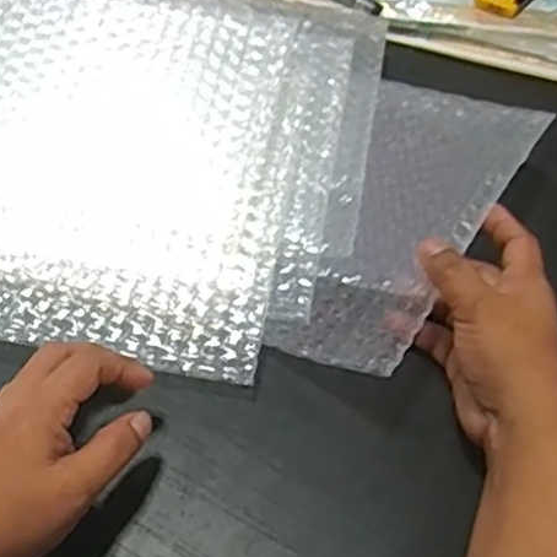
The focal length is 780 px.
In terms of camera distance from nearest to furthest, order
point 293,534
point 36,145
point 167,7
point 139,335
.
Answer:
point 293,534 < point 139,335 < point 36,145 < point 167,7

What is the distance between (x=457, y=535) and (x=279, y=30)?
0.344 metres

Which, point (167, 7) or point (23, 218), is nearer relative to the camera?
point (23, 218)

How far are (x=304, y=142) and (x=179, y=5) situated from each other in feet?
0.450

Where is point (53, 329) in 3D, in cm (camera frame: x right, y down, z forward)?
(-12.6, 2.8, 42.9)

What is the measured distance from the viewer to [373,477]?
1.329 ft

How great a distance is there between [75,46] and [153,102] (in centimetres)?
7.3

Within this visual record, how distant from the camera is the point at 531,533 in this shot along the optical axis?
1.096ft

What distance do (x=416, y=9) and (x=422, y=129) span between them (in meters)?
0.165

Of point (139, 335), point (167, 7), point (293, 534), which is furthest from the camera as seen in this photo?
point (167, 7)

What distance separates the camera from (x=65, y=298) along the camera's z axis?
44.0cm

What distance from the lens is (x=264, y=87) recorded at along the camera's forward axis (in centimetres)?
50.7

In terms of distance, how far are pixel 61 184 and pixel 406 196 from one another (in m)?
0.213

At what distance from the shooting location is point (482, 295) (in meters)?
0.388

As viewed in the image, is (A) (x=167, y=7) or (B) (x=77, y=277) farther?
(A) (x=167, y=7)

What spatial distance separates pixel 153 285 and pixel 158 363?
0.048 metres

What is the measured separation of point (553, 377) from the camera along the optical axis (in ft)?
1.208

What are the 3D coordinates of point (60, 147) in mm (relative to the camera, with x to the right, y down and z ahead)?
(-136, -82, 481)

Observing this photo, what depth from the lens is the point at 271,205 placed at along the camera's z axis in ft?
1.575

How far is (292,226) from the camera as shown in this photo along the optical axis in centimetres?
47.6

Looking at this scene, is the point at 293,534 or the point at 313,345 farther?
the point at 313,345

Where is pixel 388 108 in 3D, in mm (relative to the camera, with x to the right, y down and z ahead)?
(76, -118, 541)

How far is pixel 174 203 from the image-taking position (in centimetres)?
46.9
